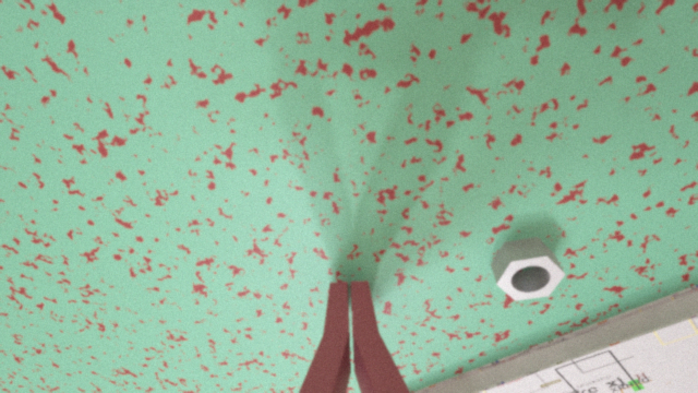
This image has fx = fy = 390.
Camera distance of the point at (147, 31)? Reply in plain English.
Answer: Close to 10.7 cm.
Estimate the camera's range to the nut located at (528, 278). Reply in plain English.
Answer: Close to 14.2 cm.
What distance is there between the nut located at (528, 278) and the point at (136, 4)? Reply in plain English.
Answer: About 15.0 cm.
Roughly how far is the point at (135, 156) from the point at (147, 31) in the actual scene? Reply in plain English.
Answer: Close to 4.2 cm.
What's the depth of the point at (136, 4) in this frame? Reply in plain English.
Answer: Roughly 10.4 cm.
